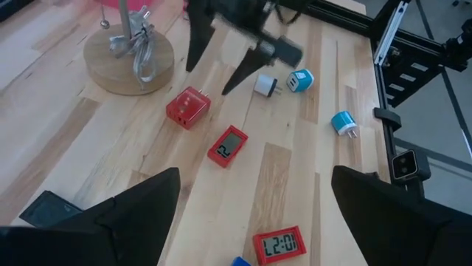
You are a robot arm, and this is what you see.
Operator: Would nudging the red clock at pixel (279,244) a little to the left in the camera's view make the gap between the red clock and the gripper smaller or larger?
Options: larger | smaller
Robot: smaller
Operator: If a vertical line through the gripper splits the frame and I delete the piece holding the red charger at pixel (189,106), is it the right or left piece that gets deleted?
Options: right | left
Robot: left
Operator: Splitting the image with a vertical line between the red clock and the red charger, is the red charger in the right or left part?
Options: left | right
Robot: left
